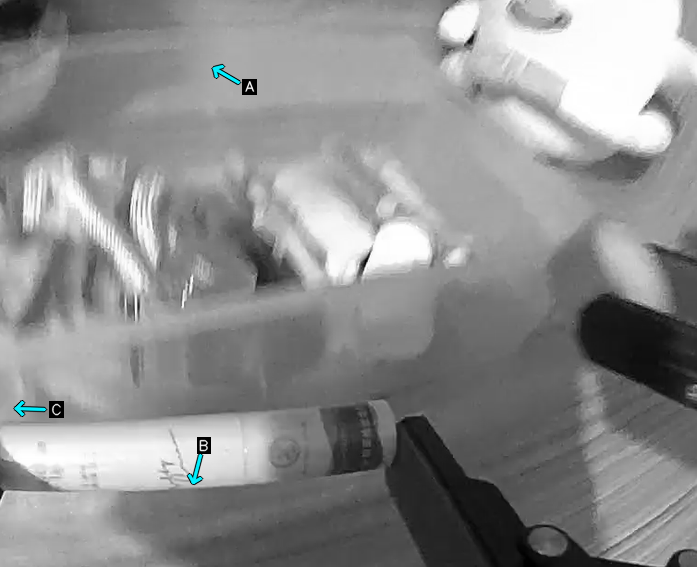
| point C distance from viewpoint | 4.9 inches |
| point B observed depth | 4.0 inches |
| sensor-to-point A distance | 9.7 inches |
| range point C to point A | 7.2 inches |
